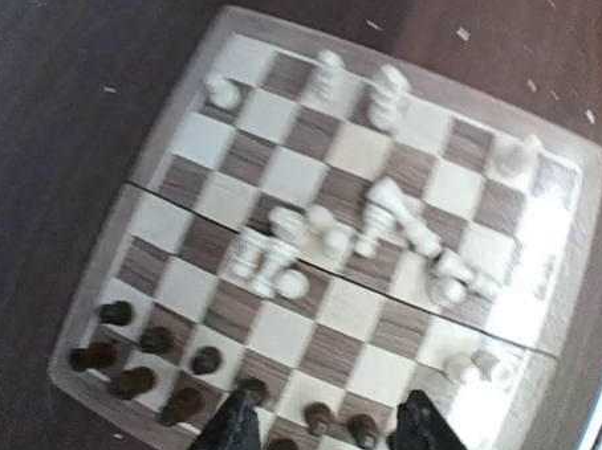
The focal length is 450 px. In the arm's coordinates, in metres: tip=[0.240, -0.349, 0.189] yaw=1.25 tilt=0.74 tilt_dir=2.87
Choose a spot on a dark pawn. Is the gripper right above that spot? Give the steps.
Dark pawn: at (130, 384)
Spot straight below the gripper: (338, 357)
Offset right in the image ≈ -0.110 m
Offset up in the image ≈ -0.020 m
Image right, in the arm's axes = (cos(yaw), sin(yaw)) = (cos(1.25), sin(1.25)) = (0.315, 0.949)
Image up, in the arm's axes = (-sin(yaw), cos(yaw)) = (-0.949, 0.315)
Move = offset right × image right + offset up × image up = -0.110 × (0.315, 0.949) + (-0.020) × (-0.949, 0.315) = (-0.016, -0.111) m
New position = tip + move = (0.240, -0.349) + (-0.016, -0.111) = (0.224, -0.460) m
Length of the move = √((-0.016)² + (-0.111)²) = 0.112 m
Lined up (within 0.02 m)? 0.112 ≥ 0.02, so no
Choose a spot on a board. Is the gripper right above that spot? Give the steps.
Board: at (215, 167)
Spot straight below the gripper: (338, 357)
Offset right in the image ≈ -0.075 m
Offset up in the image ≈ 0.110 m
Image right, in the arm's axes = (cos(yaw), sin(yaw)) = (cos(1.25), sin(1.25)) = (0.315, 0.949)
Image up, in the arm's axes = (-sin(yaw), cos(yaw)) = (-0.949, 0.315)
Move = offset right × image right + offset up × image up = -0.075 × (0.315, 0.949) + 0.110 × (-0.949, 0.315) = (-0.128, -0.037) m
New position = tip + move = (0.240, -0.349) + (-0.128, -0.037) = (0.112, -0.386) m
Length of the move = √((-0.128)² + (-0.037)²) = 0.133 m
Lined up (within 0.02 m)? 0.133 ≥ 0.02, so no
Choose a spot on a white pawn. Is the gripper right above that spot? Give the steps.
White pawn: at (222, 90)
Spot straight below the gripper: (338, 357)
Offset right in the image ≈ -0.071 m
Offset up in the image ≈ 0.156 m
Image right, in the arm's axes = (cos(yaw), sin(yaw)) = (cos(1.25), sin(1.25)) = (0.315, 0.949)
Image up, in the arm's axes = (-sin(yaw), cos(yaw)) = (-0.949, 0.315)
Move = offset right × image right + offset up × image up = -0.071 × (0.315, 0.949) + 0.156 × (-0.949, 0.315) = (-0.170, -0.018) m
New position = tip + move = (0.240, -0.349) + (-0.170, -0.018) = (0.070, -0.367) m
Length of the move = √((-0.170)² + (-0.018)²) = 0.171 m
Lined up (within 0.02 m)? 0.171 ≥ 0.02, so no
